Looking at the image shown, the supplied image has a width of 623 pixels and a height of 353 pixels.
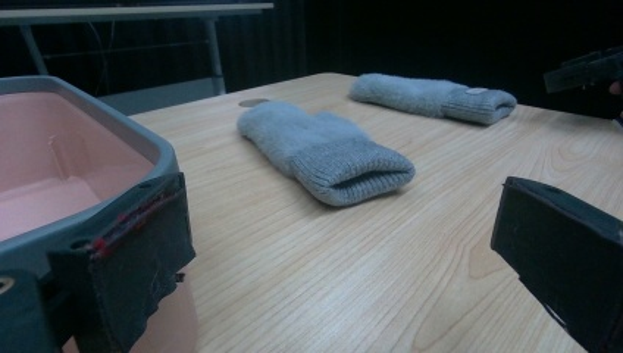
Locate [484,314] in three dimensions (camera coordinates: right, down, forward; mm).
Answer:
(83, 66, 153)

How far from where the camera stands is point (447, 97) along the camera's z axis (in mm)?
398

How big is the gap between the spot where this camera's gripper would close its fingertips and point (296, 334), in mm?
75

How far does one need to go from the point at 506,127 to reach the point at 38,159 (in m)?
0.479

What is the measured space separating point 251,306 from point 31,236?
108 millimetres

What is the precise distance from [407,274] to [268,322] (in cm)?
8.0

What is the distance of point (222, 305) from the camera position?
16.2 centimetres

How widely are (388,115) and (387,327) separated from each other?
32.2 centimetres

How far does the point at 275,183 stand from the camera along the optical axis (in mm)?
274

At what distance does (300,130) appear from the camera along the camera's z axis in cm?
30.1

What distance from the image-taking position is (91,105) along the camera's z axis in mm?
185

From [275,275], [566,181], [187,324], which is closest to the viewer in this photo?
[187,324]

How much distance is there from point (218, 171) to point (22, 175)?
16.0 centimetres

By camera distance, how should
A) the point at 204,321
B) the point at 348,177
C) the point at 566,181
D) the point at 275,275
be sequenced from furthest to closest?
1. the point at 566,181
2. the point at 348,177
3. the point at 275,275
4. the point at 204,321

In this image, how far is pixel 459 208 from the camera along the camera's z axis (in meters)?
0.233

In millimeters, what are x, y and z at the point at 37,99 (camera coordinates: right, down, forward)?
(-222, -63, 256)

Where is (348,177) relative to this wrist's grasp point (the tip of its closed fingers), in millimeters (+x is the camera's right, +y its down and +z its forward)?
(17, -7, 115)

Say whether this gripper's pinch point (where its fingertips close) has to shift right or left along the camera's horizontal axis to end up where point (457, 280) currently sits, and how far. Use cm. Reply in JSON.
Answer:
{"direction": "right", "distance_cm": 7.0}

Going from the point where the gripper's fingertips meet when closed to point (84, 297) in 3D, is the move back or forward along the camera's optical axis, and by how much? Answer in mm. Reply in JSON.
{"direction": "back", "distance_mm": 60}

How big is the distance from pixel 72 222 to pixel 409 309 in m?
0.144

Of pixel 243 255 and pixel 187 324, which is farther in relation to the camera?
pixel 243 255

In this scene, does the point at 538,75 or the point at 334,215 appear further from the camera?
the point at 538,75

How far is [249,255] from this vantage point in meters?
0.195

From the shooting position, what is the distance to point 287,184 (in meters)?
0.272

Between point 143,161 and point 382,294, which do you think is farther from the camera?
point 382,294

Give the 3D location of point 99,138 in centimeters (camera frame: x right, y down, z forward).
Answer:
(-13.0, -2.3, 19.3)

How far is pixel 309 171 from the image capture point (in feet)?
0.773
